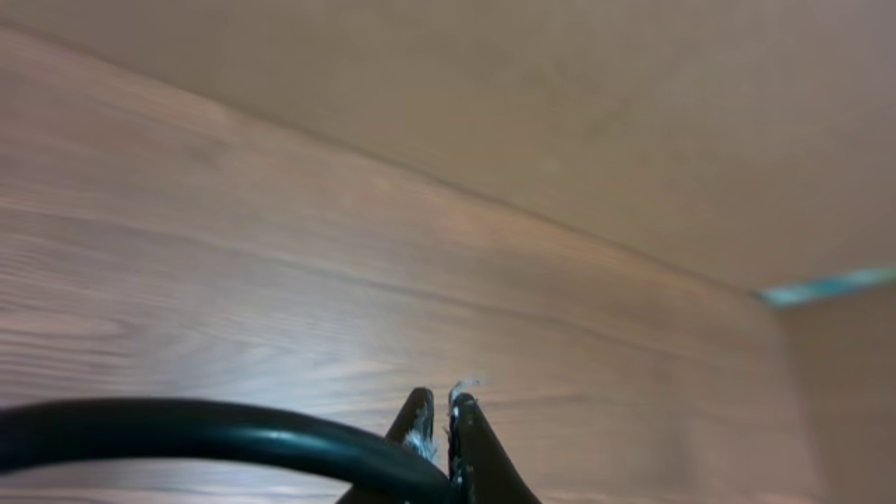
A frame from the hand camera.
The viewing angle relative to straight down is 38°.
